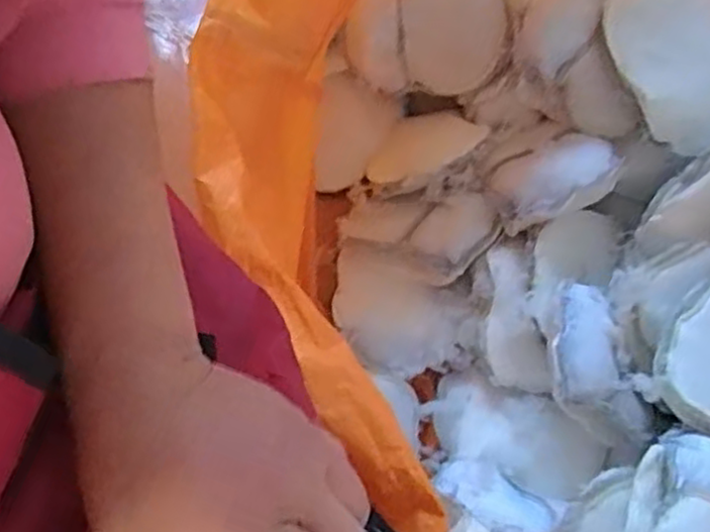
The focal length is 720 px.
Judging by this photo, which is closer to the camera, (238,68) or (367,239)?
(238,68)

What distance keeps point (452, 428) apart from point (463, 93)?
360mm

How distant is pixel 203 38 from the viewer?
0.583 meters

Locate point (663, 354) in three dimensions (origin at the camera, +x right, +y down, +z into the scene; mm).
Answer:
(275, 81, 666)

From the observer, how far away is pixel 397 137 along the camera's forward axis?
86.7cm

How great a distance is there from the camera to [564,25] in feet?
2.443

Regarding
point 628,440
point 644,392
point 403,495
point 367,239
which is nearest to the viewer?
point 403,495

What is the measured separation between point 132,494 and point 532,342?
1.821 feet

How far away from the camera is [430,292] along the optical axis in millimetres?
794

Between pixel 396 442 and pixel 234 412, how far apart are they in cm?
30.3

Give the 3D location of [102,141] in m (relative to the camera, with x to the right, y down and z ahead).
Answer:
(-0.102, -0.050, 0.288)

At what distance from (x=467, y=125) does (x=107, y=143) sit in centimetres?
59.1

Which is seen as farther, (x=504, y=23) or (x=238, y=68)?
(x=504, y=23)

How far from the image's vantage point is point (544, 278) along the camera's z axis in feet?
2.399

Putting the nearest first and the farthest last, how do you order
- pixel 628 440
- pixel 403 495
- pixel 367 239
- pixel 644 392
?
pixel 403 495
pixel 644 392
pixel 628 440
pixel 367 239

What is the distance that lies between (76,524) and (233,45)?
0.407 m

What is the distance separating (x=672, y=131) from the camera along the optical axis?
27.82 inches

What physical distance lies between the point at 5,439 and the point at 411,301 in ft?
1.906

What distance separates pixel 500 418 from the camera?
75.6 cm

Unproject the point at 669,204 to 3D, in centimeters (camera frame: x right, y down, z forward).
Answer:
(29.0, -5.6, 70.1)

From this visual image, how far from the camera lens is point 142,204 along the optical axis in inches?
11.49

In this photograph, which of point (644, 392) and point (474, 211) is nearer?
point (644, 392)

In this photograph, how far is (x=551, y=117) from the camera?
77.8cm
